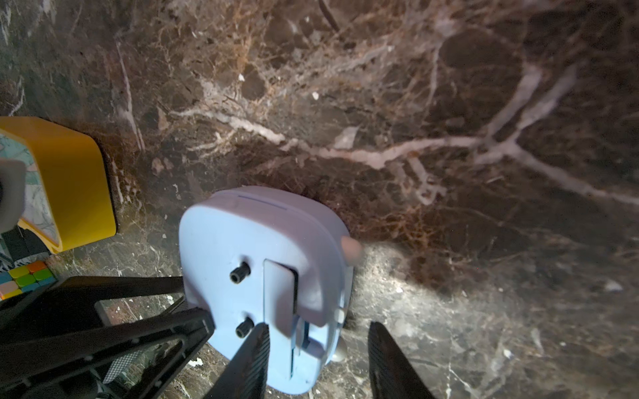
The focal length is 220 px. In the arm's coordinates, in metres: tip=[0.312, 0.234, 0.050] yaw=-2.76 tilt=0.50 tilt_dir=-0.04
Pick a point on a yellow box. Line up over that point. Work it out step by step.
Yellow box: pixel (61, 155)
Where the gripper would land: (320, 328)
Gap right in the picture: about -0.240 m
Gap up in the picture: about 0.061 m
Picture right, in the arm's axes = (cos(yaw), sin(yaw)) = (cos(-2.76), sin(-2.76)) = (-0.928, -0.372)
Picture up, in the arm's axes = (-sin(yaw), cos(yaw)) = (0.372, -0.928)
Move = gap right * picture right + gap up * picture up = -0.240 * (-0.928, -0.372) + 0.061 * (0.372, -0.928) = (0.245, 0.033) m
Goal = tip + move = (0.312, 0.234) + (0.245, 0.033) = (0.557, 0.267) m
Distance to move = sqrt(0.245^2 + 0.033^2) = 0.247 m
Lined up already (within 0.02 m)? 0.247 >= 0.02, so no
